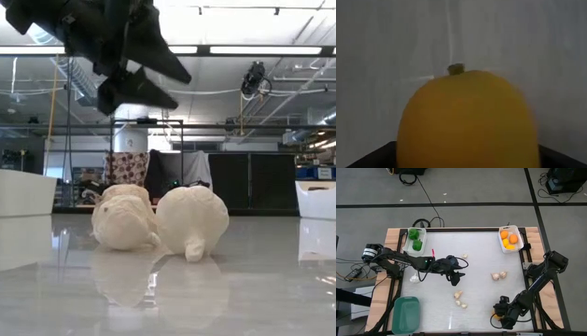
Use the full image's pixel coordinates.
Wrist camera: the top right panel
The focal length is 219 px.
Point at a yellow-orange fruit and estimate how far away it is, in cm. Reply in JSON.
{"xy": [467, 148], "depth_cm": 6.5}
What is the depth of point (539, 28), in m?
0.108
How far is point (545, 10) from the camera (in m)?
0.108
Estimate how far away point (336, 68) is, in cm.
13.6
